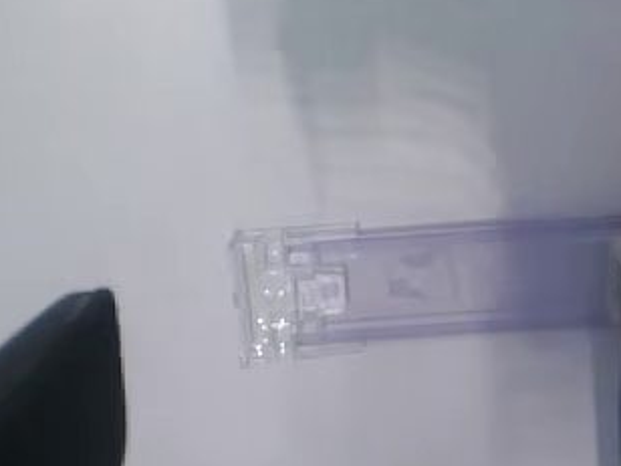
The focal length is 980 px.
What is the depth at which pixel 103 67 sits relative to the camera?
265mm

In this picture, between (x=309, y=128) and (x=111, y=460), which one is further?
(x=309, y=128)

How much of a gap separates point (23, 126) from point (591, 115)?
155 millimetres

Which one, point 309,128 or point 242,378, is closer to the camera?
point 309,128

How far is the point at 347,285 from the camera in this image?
289mm

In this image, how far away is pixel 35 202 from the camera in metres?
0.28

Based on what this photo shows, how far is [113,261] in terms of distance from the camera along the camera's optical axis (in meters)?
0.29

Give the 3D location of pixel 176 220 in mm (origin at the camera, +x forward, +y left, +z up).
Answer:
(282, 38, 4)

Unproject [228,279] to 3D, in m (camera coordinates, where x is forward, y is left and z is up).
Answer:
(0.289, 0.023, -0.013)

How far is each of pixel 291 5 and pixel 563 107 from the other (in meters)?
0.08

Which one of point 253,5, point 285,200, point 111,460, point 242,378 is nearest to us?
point 111,460

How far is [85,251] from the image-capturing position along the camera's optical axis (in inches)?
11.31

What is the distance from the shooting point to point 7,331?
0.30m

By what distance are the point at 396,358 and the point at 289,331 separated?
33 mm

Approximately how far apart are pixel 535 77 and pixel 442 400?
10.2 cm

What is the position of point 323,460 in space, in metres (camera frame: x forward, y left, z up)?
(0.313, -0.004, -0.068)

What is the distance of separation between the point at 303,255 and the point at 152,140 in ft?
0.18

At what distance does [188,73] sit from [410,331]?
0.326 feet

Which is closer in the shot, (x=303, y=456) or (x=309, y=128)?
(x=309, y=128)

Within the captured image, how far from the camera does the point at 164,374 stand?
30.2 centimetres

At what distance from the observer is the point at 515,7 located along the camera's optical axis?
25.5 cm

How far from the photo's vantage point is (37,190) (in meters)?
0.28

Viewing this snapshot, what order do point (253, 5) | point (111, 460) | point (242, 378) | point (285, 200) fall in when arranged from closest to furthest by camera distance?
point (111, 460), point (253, 5), point (285, 200), point (242, 378)
